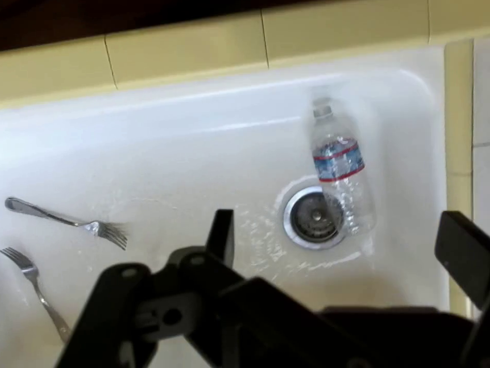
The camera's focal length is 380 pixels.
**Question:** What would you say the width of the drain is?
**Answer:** 93 millimeters.

